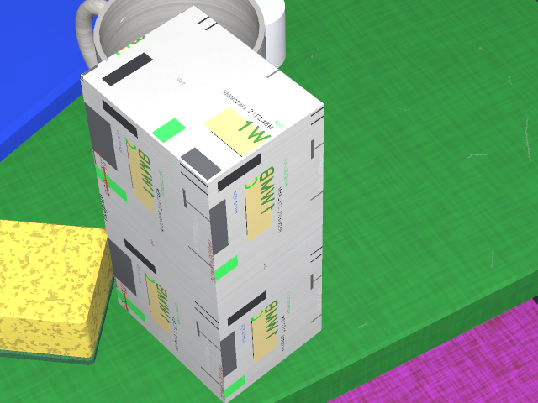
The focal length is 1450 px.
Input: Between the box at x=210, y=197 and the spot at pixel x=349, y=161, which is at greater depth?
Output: the spot at pixel x=349, y=161
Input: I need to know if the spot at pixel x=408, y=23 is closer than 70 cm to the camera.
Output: nope
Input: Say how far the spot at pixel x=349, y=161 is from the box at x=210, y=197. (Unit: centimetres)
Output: approx. 24.2 cm
